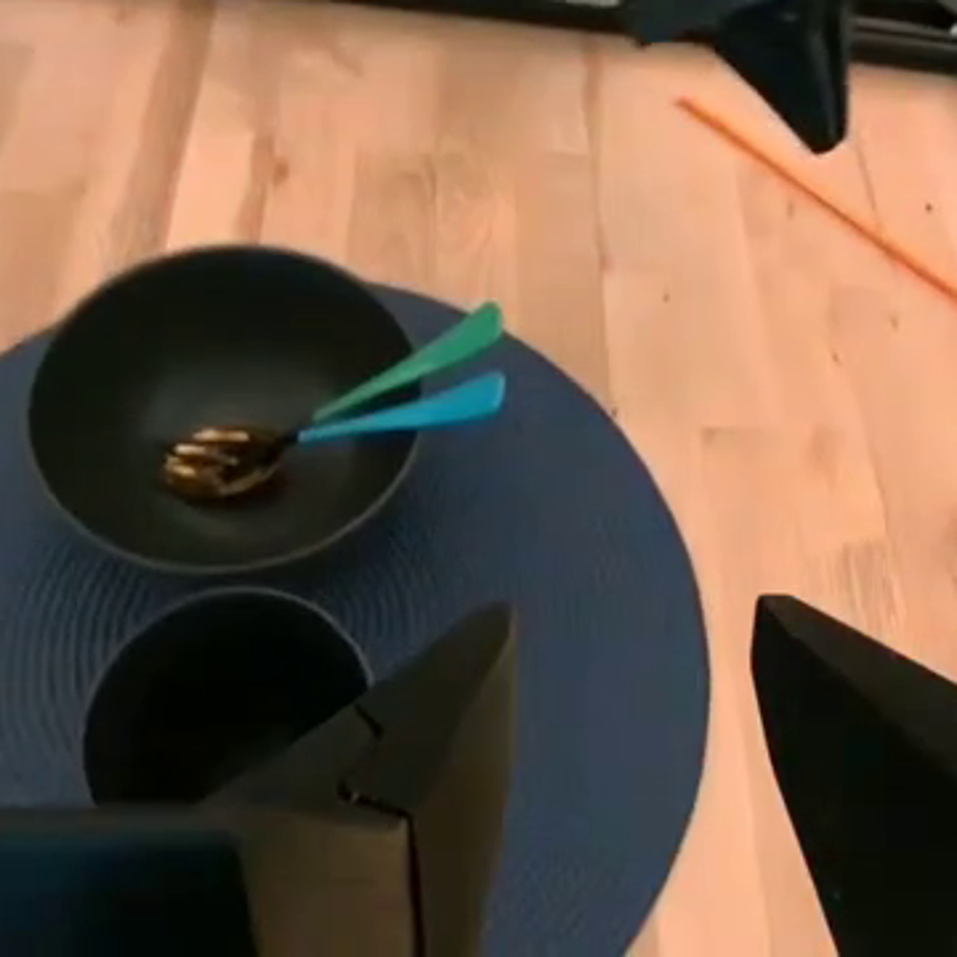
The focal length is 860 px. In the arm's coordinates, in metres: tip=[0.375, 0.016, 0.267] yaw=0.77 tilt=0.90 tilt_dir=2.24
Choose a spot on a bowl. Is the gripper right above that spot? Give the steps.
Bowl: at (120, 360)
Going straight down, the gripper lands at: (490, 873)
Gap right in the picture ~ -0.166 m
Gap up in the picture ~ 0.188 m
Picture right, in the arm's axes = (cos(yaw), sin(yaw)) = (cos(0.77), sin(0.77)) = (0.718, 0.696)
Picture up, in the arm's axes = (-sin(yaw), cos(yaw)) = (-0.696, 0.718)
Move = gap right * picture right + gap up * picture up = -0.166 * (0.718, 0.696) + 0.188 * (-0.696, 0.718) = (-0.250, 0.019) m
Target = tip + move = (0.375, 0.016) + (-0.250, 0.019) = (0.125, 0.035) m
Distance to move = sqrt((-0.250)**2 + 0.019**2) = 0.251 m
Lined up (within 0.02 m)? 0.251 >= 0.02, so no
